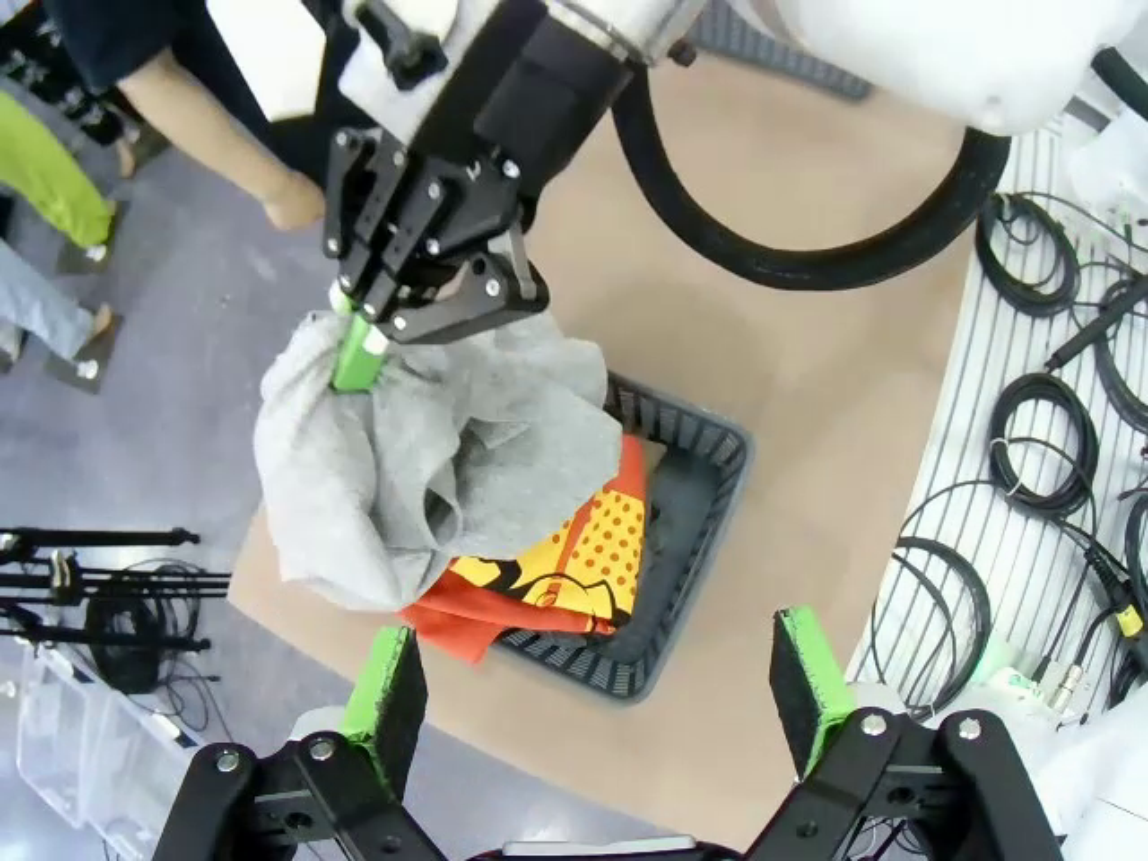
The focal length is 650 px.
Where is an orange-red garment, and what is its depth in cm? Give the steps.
Location: (571, 583)
Edge pixels: (453, 654), (644, 515)
Size in the image = √((644 - 453)² + (654 - 515)²) = 236 px
True size ≈ 17.0 cm
Distance = focal length × true size / size in the image = 650 × 17.0 / 236 = 46.8 cm
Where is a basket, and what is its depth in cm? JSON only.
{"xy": [700, 476], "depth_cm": 57.5}
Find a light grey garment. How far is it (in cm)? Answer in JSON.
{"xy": [479, 440], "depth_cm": 32.9}
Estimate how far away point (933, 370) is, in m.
0.571
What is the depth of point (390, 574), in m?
0.266
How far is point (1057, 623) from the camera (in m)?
0.620
